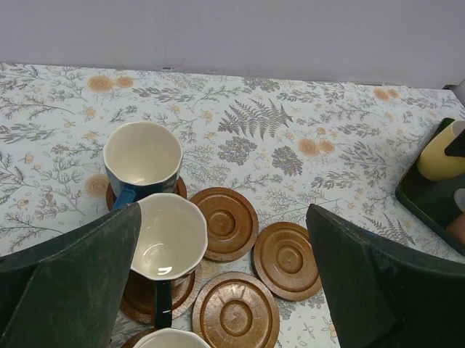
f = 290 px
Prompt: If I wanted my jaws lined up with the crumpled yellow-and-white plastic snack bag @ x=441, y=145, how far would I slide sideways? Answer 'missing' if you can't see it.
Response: missing

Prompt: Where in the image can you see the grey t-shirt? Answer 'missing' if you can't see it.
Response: missing

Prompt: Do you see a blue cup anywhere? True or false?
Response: true

